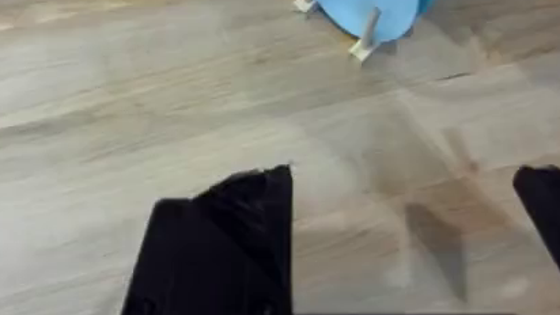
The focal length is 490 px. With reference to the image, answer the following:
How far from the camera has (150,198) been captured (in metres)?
0.412

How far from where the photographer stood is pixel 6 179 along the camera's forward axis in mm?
413

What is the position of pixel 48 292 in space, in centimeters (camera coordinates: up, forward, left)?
(-10.5, 39.3, 18.0)

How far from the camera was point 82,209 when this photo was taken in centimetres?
40.8

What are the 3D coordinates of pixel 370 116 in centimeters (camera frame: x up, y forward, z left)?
(3.7, 43.3, -8.0)

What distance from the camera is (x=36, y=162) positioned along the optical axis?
417 millimetres

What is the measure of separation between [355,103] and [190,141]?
147mm

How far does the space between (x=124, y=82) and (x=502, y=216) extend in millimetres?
344

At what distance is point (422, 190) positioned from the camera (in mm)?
418

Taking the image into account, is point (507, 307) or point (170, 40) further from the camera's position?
point (170, 40)

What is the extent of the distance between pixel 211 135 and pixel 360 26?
0.160m

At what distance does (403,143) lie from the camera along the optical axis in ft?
1.403

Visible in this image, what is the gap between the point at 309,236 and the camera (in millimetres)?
407

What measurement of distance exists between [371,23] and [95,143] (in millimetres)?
251

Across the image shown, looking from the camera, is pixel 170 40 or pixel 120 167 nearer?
pixel 120 167

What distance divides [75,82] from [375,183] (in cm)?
27.4

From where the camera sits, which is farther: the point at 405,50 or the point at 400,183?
the point at 405,50

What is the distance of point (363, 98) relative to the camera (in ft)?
1.431

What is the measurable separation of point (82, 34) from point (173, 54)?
0.084 metres

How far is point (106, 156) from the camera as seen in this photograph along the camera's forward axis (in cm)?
41.9

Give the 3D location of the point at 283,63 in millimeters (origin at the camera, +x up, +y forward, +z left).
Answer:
(85, 443, -3)
